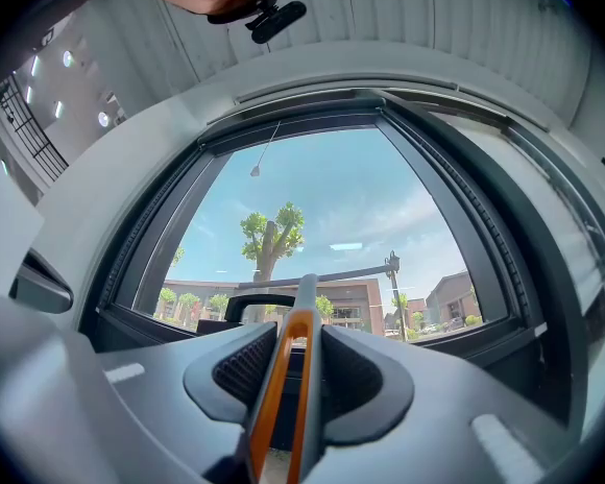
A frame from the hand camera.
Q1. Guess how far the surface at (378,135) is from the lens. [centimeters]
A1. 50.8 centimeters

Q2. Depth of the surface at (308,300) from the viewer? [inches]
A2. 4.6 inches

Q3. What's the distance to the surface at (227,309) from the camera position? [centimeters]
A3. 20.6 centimeters

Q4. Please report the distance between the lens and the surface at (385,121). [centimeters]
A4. 45.0 centimeters

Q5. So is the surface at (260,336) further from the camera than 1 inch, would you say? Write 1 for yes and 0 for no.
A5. 1

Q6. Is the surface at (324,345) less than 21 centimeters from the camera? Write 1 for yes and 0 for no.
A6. 1

